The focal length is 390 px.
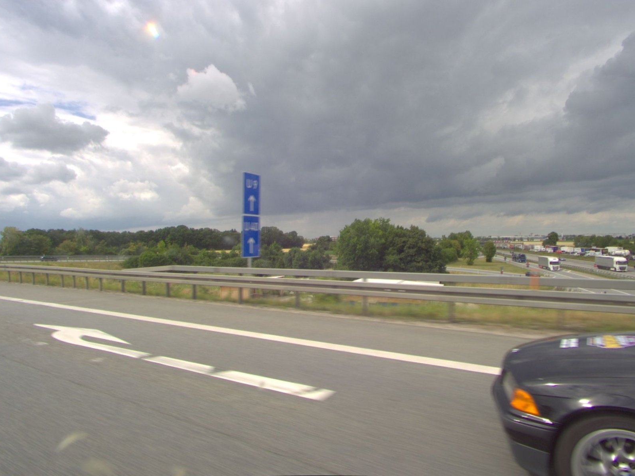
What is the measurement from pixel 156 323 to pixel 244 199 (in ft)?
16.6

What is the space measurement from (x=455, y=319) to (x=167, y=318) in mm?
6166

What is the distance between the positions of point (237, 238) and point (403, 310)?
5.41 meters

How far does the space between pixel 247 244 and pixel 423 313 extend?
5.69m

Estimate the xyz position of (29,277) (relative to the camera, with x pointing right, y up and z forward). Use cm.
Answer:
(-1480, -193, 2010)

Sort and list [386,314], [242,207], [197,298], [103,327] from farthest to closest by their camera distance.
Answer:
[197,298], [242,207], [386,314], [103,327]

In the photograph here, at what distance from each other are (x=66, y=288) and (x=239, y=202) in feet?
26.8

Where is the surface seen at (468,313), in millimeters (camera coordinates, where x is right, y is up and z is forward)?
(3559, -1706, 9166)

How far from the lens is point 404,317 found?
882cm

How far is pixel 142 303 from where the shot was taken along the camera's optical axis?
34.8ft

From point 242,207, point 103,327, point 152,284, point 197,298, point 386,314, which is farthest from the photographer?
point 152,284

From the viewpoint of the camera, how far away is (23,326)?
7.42 metres

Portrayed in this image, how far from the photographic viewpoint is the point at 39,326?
7.41 m

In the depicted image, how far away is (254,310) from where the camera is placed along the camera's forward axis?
30.9 feet

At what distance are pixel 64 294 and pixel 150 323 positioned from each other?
724cm

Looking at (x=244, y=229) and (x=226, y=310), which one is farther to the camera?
(x=244, y=229)

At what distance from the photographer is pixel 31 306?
33.3ft

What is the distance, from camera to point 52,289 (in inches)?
567

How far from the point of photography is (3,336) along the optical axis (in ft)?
21.6

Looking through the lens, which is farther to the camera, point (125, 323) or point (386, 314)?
point (386, 314)

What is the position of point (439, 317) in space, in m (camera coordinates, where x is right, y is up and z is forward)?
(2.77, -1.74, 8.80)

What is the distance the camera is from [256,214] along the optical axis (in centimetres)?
1237
